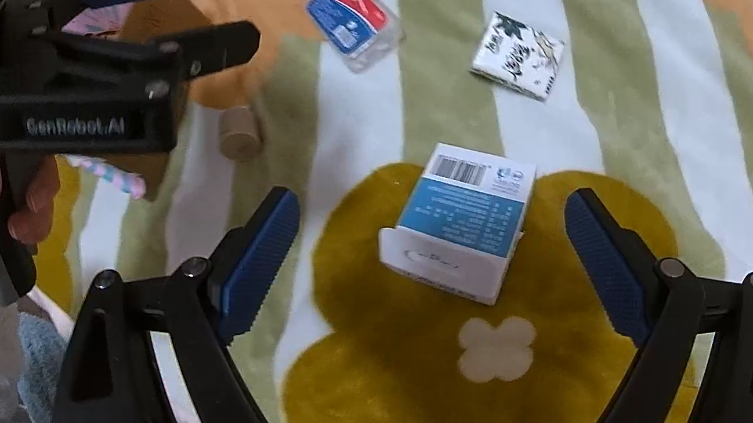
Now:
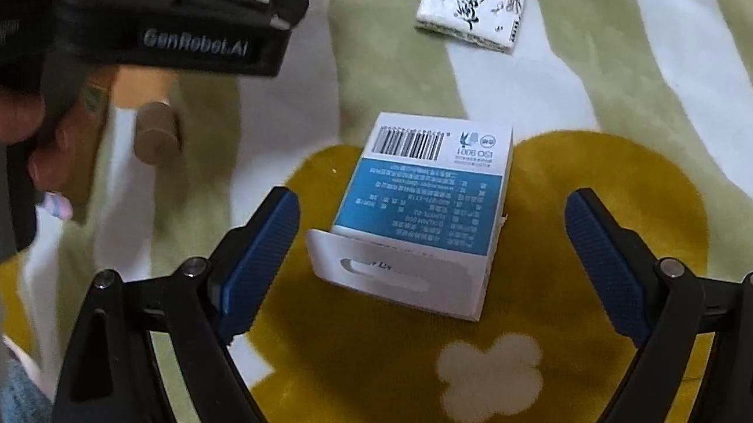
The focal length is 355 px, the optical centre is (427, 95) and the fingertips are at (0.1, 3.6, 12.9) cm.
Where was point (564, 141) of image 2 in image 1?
[575, 178]
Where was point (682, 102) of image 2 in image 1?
[678, 156]
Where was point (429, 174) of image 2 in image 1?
[472, 195]
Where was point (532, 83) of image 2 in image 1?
[558, 129]
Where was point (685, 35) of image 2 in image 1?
[691, 99]
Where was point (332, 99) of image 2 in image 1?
[398, 124]
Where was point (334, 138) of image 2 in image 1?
[398, 156]
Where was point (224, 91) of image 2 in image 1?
[304, 105]
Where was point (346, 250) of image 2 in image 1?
[406, 244]
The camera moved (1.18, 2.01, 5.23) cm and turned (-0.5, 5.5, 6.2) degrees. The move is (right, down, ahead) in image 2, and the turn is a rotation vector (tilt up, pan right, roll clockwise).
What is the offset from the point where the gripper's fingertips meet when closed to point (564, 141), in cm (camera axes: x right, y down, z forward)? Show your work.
In image 1: (575, 178)
Lens distortion: too large to triangulate
Estimated depth: about 17.1 cm
Right of the camera: about 7.0 cm
Down from the camera: about 2.3 cm
From the fingertips = (right, down, depth) - fingertips = (7.0, 2.3, 17.1) - (0.1, 3.6, 12.9) = (6.9, -1.3, 4.2) cm
If I closed now, would that point be between the fingertips? no
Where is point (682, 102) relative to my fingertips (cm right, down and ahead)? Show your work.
In image 1: (678, 156)
Lens distortion: too large to triangulate
Estimated depth: about 17.3 cm
Right of the camera: about 15.3 cm
Down from the camera: about 0.4 cm
From the fingertips = (right, down, depth) - fingertips = (15.3, 0.4, 17.3) - (0.1, 3.6, 12.9) = (15.2, -3.2, 4.4) cm
If I closed now, would that point be between the fingertips? no
